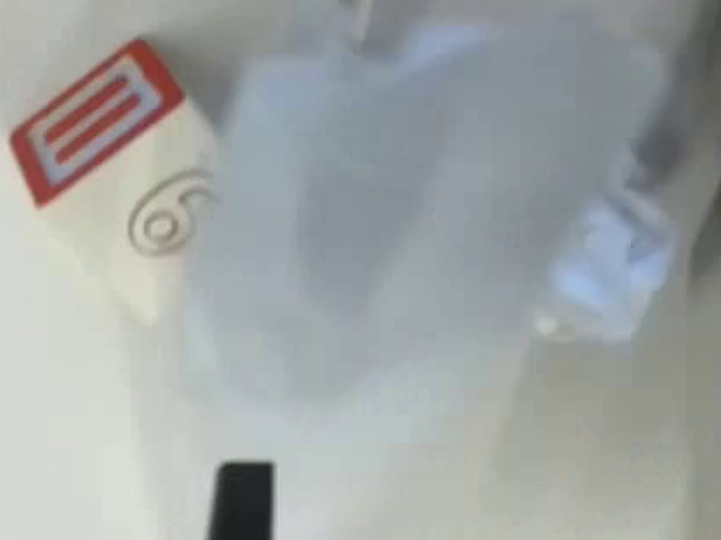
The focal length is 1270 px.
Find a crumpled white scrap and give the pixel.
614,266

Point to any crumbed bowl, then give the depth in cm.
Crumbed bowl not visible.

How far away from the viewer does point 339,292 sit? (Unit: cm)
About 26cm.

